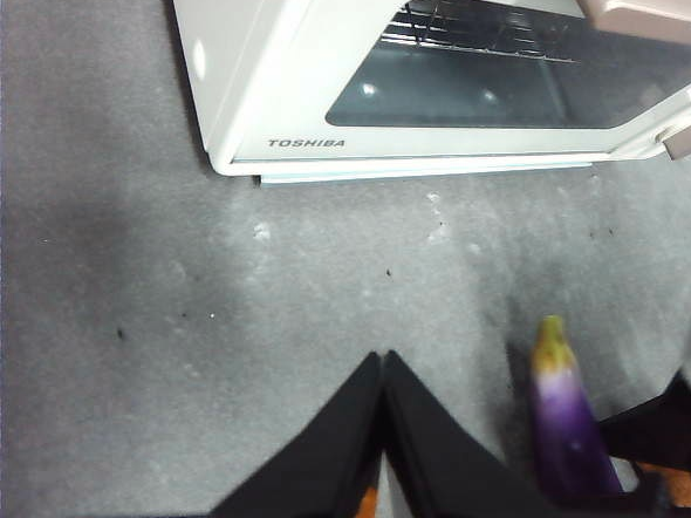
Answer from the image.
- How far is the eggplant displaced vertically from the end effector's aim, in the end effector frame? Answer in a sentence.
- It's 15.2 cm down.
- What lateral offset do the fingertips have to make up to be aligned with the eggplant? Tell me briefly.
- Maybe 10.5 cm right.
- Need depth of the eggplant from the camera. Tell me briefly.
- Around 29.8 cm.
